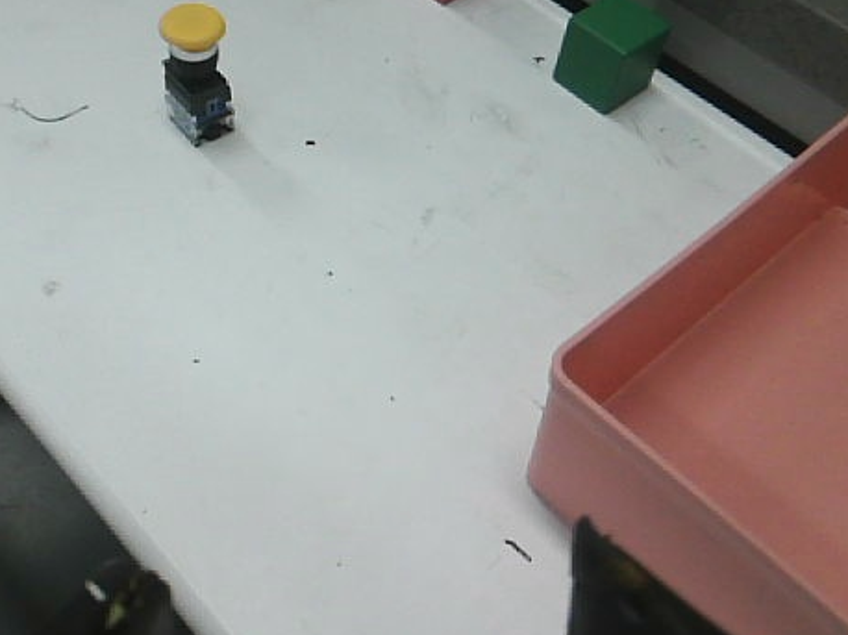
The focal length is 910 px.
Input: Tell me if the round yellow-orange cap located at (189, 26) is wider than 5 cm. Reply YES or NO.
Output: NO.
Input: How far does the round yellow-orange cap located at (189, 26) lie from the point of view of this shot, in centimetres?
Output: Estimated at 51.7 cm.
